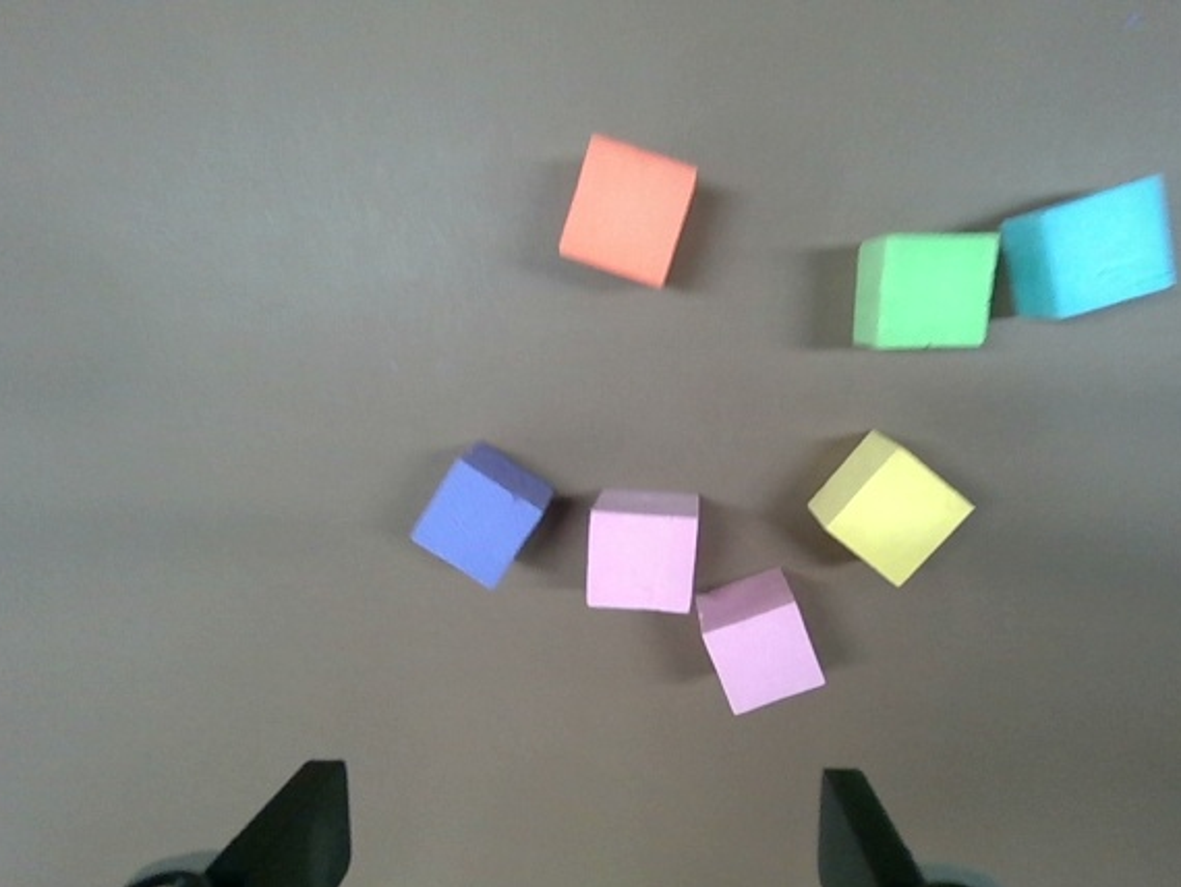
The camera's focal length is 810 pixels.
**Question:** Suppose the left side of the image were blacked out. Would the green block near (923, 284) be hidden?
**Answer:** no

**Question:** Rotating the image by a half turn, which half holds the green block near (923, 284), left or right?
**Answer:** left

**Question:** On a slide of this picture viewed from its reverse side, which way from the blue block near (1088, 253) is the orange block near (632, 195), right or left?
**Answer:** right

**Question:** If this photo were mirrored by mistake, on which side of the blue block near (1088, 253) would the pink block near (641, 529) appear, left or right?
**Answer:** right

